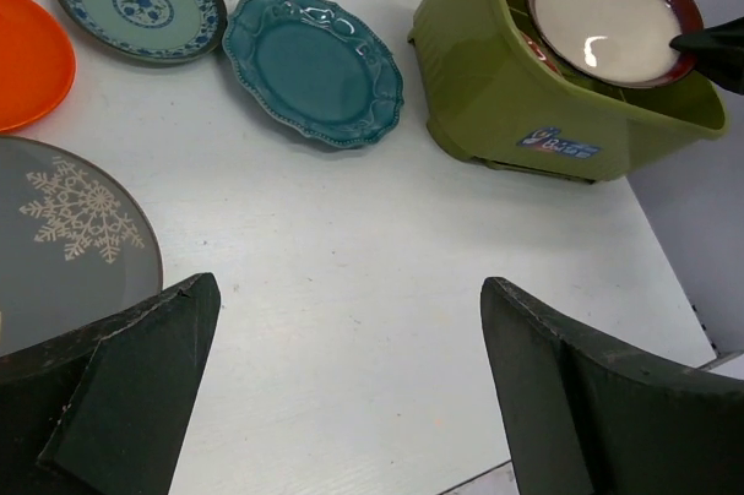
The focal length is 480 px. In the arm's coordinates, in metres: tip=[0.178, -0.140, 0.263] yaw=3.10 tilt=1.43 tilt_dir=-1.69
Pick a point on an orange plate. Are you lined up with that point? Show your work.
Orange plate: at (26, 47)
Spot straight below the gripper: (186, 407)
Gap right in the picture ~ -0.179 m
Gap up in the picture ~ 0.259 m
Picture right, in the arm's axes = (cos(yaw), sin(yaw)) = (cos(3.10), sin(3.10)) = (-0.999, 0.042)
Picture up, in the arm's axes = (-sin(yaw), cos(yaw)) = (-0.042, -0.999)
Move = gap right * picture right + gap up * picture up = -0.179 * (-0.999, 0.042) + 0.259 * (-0.042, -0.999) = (0.168, -0.266) m
New position = tip + move = (0.178, -0.140) + (0.168, -0.266) = (0.346, -0.406) m
Distance to move = sqrt(0.168**2 + (-0.266)**2) = 0.315 m
Lined up (within 0.02 m)? 0.315 >= 0.02, so no
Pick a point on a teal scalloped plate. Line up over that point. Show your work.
Teal scalloped plate: at (313, 63)
Spot straight below the gripper: (186, 407)
Gap right in the picture ~ 0.062 m
Gap up in the picture ~ 0.364 m
Picture right, in the arm's axes = (cos(yaw), sin(yaw)) = (cos(3.10), sin(3.10)) = (-0.999, 0.042)
Picture up, in the arm's axes = (-sin(yaw), cos(yaw)) = (-0.042, -0.999)
Move = gap right * picture right + gap up * picture up = 0.062 * (-0.999, 0.042) + 0.364 * (-0.042, -0.999) = (-0.077, -0.361) m
New position = tip + move = (0.178, -0.140) + (-0.077, -0.361) = (0.101, -0.501) m
Distance to move = sqrt((-0.077)**2 + (-0.361)**2) = 0.369 m
Lined up already (within 0.02 m)? 0.369 >= 0.02, so no
